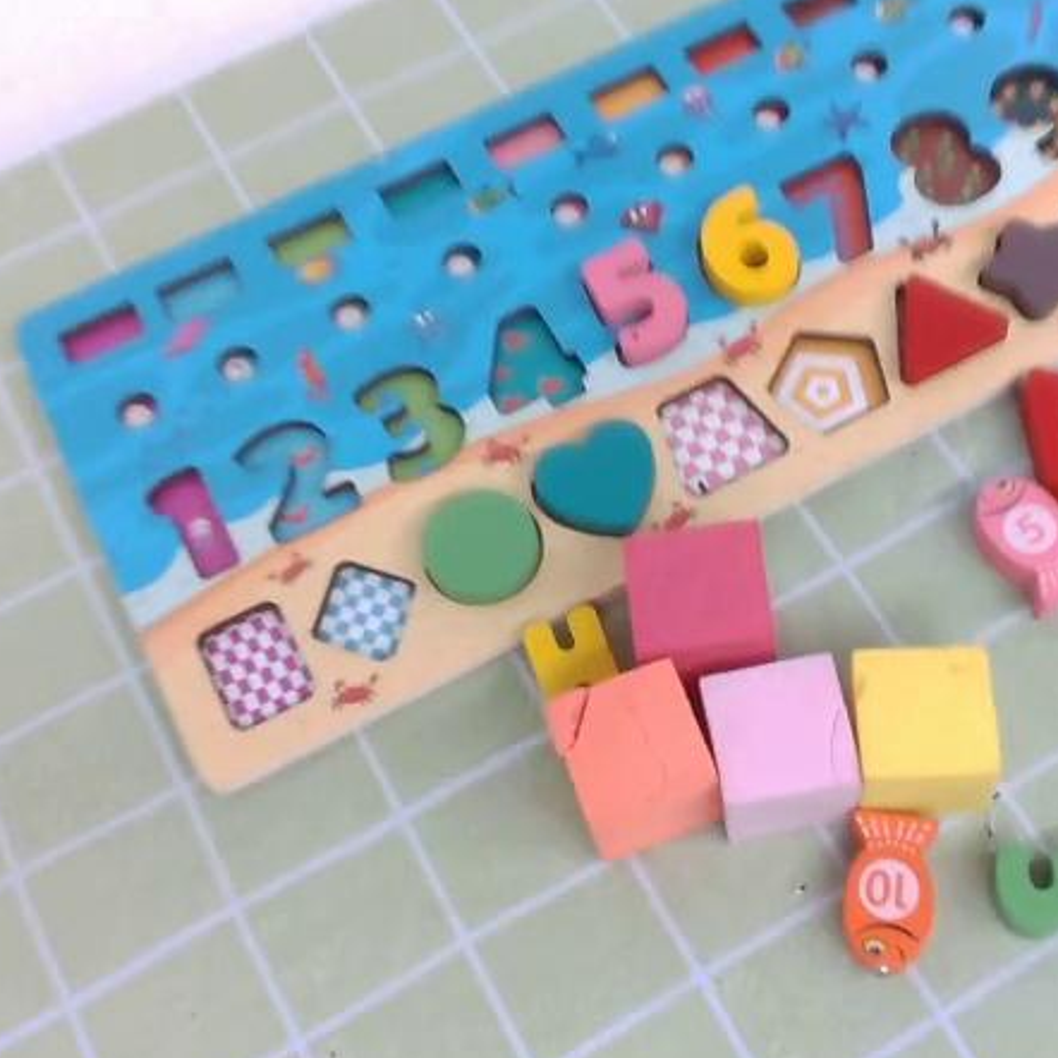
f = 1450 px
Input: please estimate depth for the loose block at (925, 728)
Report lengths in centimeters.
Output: The loose block at (925, 728) sits about 37.6 cm away.
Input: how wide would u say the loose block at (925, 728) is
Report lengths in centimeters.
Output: Probably around 3.7 cm.
